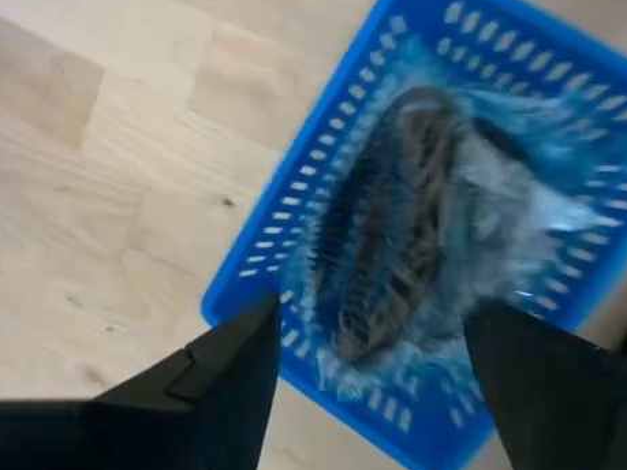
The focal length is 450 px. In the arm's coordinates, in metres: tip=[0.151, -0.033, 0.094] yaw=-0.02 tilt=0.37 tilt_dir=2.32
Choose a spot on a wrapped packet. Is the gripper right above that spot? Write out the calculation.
Wrapped packet: at (388, 220)
Spot straight below the gripper: (405, 264)
Error right in the image ≈ -0.007 m
Error up in the image ≈ 0.018 m
Image right, in the arm's axes = (cos(yaw), sin(yaw)) = (cos(-0.02), sin(-0.02)) = (1.000, -0.020)
Image up, in the arm's axes = (-sin(yaw), cos(yaw)) = (0.020, 1.000)
Move = error right × image right + error up × image up = -0.007 × (1.000, -0.020) + 0.018 × (0.020, 1.000) = (-0.007, 0.018) m
Goal = tip + move = (0.151, -0.033) + (-0.007, 0.018) = (0.144, -0.015) m
Length of the move = √((-0.007)² + 0.018²) = 0.019 m
Lined up (within 0.02 m)? 0.019 < 0.02, so yes
